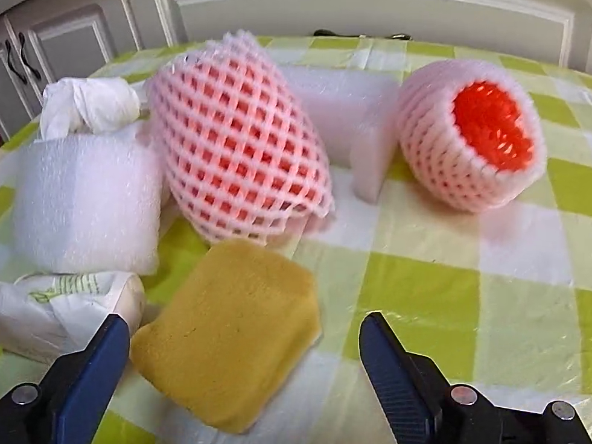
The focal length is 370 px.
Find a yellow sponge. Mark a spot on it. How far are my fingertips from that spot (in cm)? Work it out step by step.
Where the fingertips would meet: at (247, 329), depth ≈ 12.9 cm
Yellow sponge: at (230, 329), depth ≈ 12.3 cm
Ahead = object depth − fingertip depth = 12.3 − 12.9 = -0.6 cm
Right of the fingertips ≈ -0.6 cm
Down from the fingertips ≈ -0.2 cm
Total distance = √(ahead² + right² + down²) = √((-0.6)² + (-0.6)² + (-0.2)²) = 0.9 cm
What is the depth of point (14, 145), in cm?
37.6
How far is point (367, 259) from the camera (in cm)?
17.1
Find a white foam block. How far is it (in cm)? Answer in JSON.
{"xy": [363, 130], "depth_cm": 16.7}
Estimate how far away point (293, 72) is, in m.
0.211
